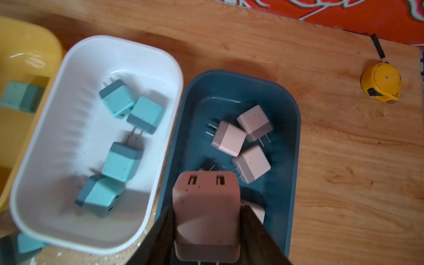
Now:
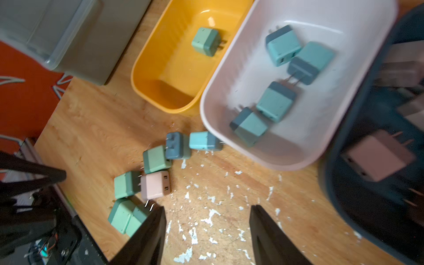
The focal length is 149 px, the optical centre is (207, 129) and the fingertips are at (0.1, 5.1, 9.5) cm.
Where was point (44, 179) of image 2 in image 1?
out of view
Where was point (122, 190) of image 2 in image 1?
out of view
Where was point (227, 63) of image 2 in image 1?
[47, 134]
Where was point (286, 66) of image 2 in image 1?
[126, 121]
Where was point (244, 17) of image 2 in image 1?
[54, 80]
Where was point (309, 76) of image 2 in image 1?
[146, 130]
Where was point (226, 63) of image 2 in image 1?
[43, 135]
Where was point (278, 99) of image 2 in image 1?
[121, 161]
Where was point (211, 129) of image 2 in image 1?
[29, 231]
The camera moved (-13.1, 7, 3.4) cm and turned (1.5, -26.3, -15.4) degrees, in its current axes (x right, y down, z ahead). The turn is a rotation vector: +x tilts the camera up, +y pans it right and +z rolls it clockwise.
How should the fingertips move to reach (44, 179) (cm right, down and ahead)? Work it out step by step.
In image 1: out of view, so can't triangulate
Depth ≈ 15.1 cm
Right of the camera ≈ -16.6 cm
Down from the camera ≈ 4.8 cm
Offset = (right, down, depth) − fingertips = (-16.6, 4.8, 15.1) − (0.1, 5.1, 9.5) = (-16.7, -0.3, 5.6) cm
Would the fingertips close on that exact spot? no
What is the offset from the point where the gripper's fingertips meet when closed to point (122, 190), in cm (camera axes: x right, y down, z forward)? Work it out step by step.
In image 1: out of view, so can't triangulate
Depth ≈ 28.3 cm
Right of the camera ≈ -16.3 cm
Down from the camera ≈ 10.9 cm
Offset = (right, down, depth) − fingertips = (-16.3, 10.9, 28.3) − (0.1, 5.1, 9.5) = (-16.4, 5.8, 18.8) cm
Would the fingertips close on that exact spot? no
